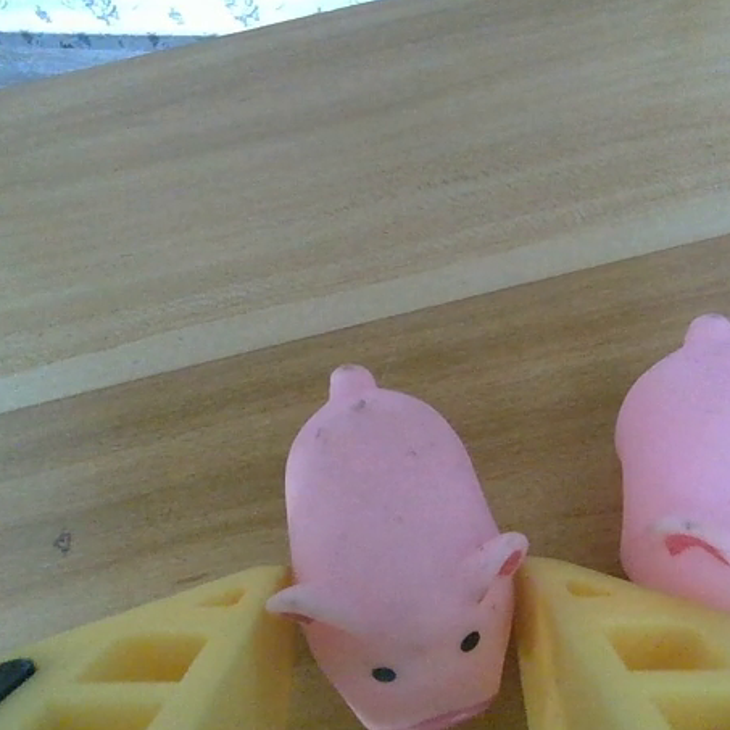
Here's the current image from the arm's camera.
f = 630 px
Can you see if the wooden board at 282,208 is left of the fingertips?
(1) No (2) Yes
(2)
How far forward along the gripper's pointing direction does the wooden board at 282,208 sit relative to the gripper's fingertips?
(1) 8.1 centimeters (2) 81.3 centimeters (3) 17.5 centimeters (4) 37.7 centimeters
(1)
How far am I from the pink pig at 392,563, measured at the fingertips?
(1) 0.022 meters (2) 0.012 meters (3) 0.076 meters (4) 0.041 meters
(1)
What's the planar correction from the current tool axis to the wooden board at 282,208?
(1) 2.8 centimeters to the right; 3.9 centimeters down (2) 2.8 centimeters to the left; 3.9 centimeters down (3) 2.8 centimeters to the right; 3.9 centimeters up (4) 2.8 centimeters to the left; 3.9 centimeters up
(4)
